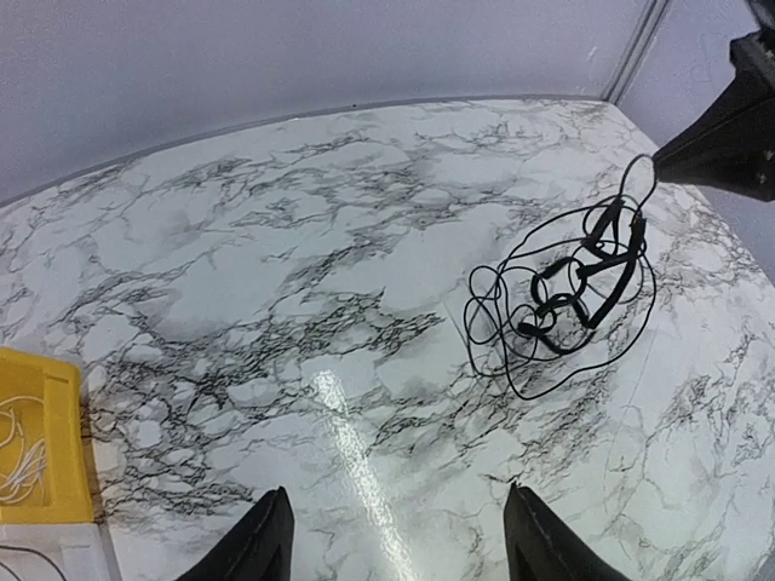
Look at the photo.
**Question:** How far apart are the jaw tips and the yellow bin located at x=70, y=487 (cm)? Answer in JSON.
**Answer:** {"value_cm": 24.6}

